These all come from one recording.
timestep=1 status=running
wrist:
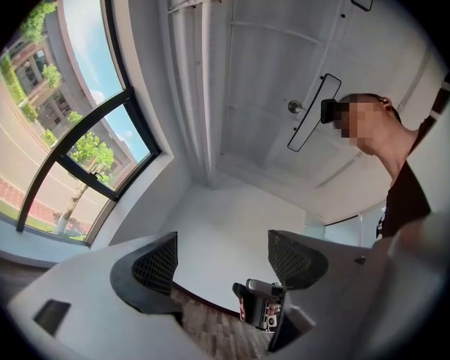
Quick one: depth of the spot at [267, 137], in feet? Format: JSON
{"answer_ft": 6.8}

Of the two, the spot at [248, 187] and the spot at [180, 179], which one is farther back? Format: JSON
{"answer": "spot at [248, 187]"}

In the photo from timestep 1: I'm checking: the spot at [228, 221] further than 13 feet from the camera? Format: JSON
{"answer": false}

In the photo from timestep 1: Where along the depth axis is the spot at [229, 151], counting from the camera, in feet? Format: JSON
{"answer_ft": 9.4}

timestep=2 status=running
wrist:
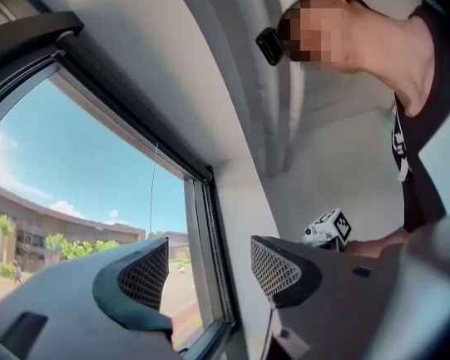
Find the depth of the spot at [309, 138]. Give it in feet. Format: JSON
{"answer_ft": 5.6}

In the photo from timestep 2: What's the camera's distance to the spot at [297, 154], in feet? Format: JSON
{"answer_ft": 5.5}

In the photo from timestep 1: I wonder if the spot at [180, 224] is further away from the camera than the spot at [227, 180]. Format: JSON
{"answer": false}

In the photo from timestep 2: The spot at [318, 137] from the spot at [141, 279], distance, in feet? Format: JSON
{"answer_ft": 7.5}

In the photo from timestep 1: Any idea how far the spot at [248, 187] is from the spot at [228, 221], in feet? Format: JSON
{"answer_ft": 2.8}

